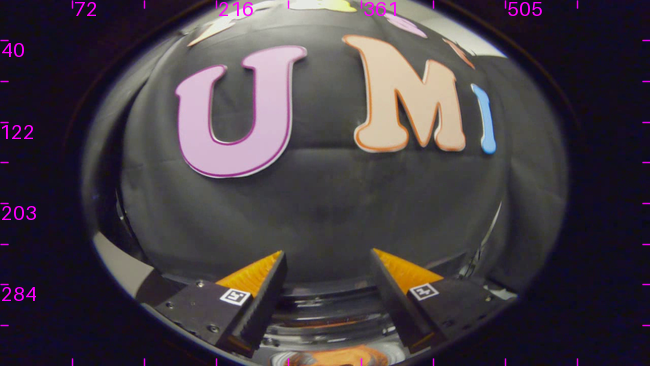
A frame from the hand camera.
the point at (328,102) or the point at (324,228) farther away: point at (324,228)
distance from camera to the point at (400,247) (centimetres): 37.3
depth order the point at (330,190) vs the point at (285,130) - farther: point at (330,190)
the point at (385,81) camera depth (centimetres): 23.0
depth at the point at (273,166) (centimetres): 27.7
